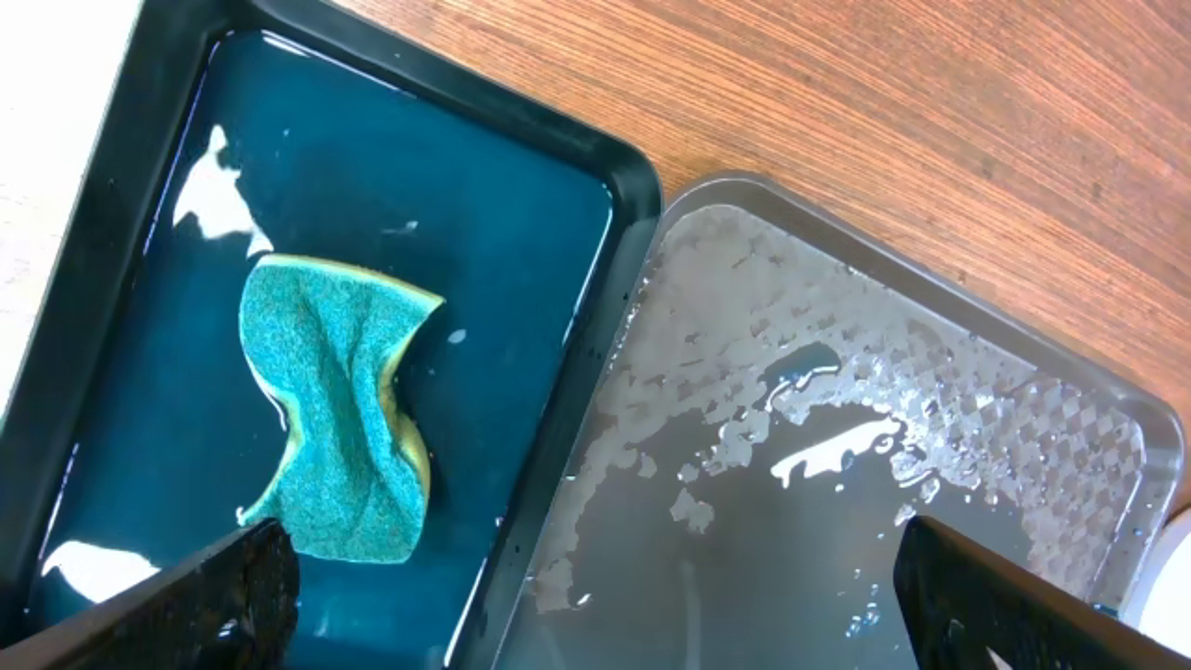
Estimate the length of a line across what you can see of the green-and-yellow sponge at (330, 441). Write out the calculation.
Actual span ≈ 11.1 cm
Edges: (323, 557), (343, 265)
Span in pixels = √((343 − 323)² + (557 − 265)²) = 293 px
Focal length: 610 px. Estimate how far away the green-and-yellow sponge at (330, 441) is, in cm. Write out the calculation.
Depth = focal length × actual span / span in pixels = 610 × 11.1 / 293 = 23.1 cm
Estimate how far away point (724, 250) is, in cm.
29.4
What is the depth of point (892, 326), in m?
0.327
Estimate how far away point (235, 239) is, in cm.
23.6
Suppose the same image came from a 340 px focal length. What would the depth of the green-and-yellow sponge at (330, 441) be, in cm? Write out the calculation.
Depth = focal length × actual span / span in pixels = 340 × 11.1 / 293 = 12.9 cm
